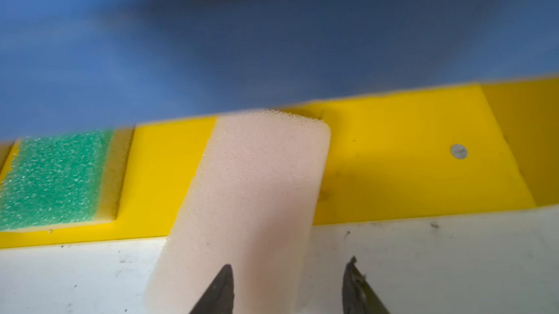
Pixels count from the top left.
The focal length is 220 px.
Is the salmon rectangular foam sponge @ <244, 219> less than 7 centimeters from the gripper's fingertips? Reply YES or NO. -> YES.
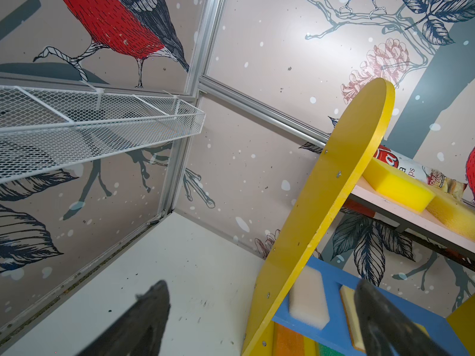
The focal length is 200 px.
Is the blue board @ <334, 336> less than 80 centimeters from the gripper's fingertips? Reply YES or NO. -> YES.
